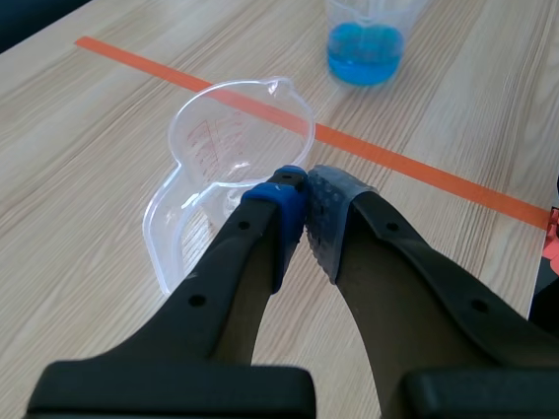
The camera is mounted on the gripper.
Quick check: width of the blue solution? [centimetres] A rough figure will do.
Answer:
7
How far away from the viewer does the blue solution sit? [centimetres] A rough figure will do.
Answer:
37
